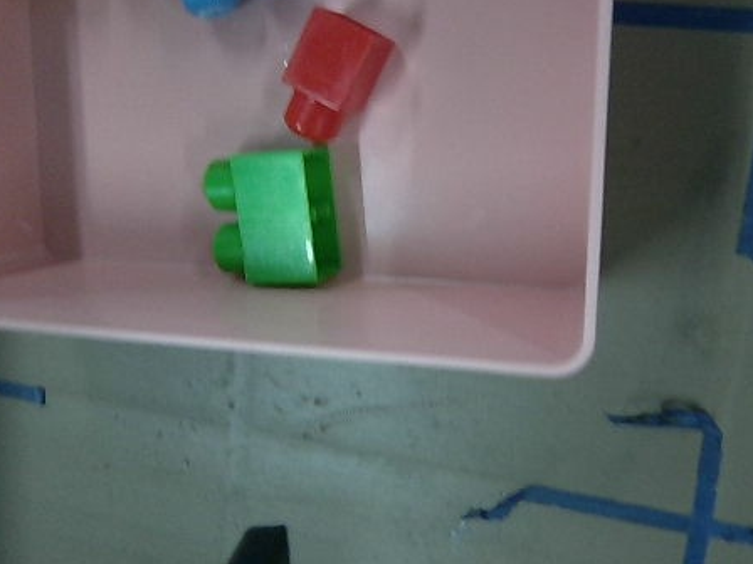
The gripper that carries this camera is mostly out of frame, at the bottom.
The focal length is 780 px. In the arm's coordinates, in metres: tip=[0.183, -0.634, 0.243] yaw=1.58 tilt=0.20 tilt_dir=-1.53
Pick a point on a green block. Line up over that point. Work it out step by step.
Green block: pixel (281, 242)
Going straight down, the gripper lands at: (585, 324)
Offset right in the picture ≈ -0.139 m
Offset up in the picture ≈ 0.044 m
Picture right, in the arm's axes = (cos(yaw), sin(yaw)) = (cos(1.58), sin(1.58)) = (-0.009, 1.000)
Picture up, in the arm's axes = (-sin(yaw), cos(yaw)) = (-1.000, -0.009)
Move = offset right * picture right + offset up * picture up = -0.139 * (-0.009, 1.000) + 0.044 * (-1.000, -0.009) = (-0.043, -0.139) m
Target = tip + move = (0.183, -0.634) + (-0.043, -0.139) = (0.140, -0.773) m
Length of the move = sqrt((-0.043)^2 + (-0.139)^2) = 0.145 m
Lined up already (within 0.02 m)? 0.145 >= 0.02, so no
